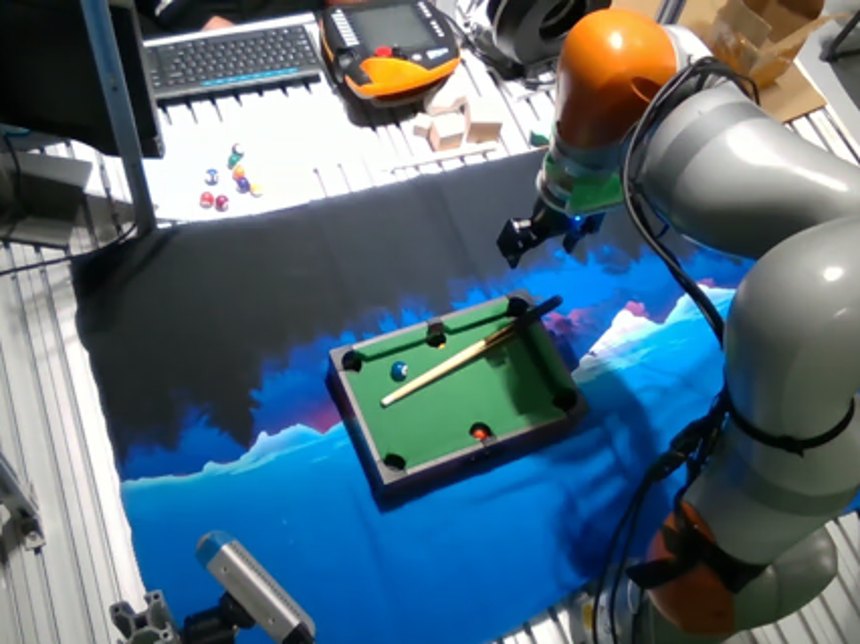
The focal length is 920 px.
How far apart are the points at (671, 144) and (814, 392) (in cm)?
27.9
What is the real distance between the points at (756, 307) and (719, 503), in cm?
25.8
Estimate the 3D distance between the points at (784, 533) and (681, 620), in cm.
15.6
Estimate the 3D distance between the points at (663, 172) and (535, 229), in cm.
37.1
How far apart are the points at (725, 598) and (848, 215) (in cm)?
40.2
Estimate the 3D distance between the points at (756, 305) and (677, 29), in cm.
43.2
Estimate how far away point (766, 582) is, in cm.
92.5
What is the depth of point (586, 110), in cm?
99.8
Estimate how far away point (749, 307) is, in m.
0.736
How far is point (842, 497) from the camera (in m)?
0.850
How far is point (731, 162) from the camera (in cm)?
82.6
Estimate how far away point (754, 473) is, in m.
0.860
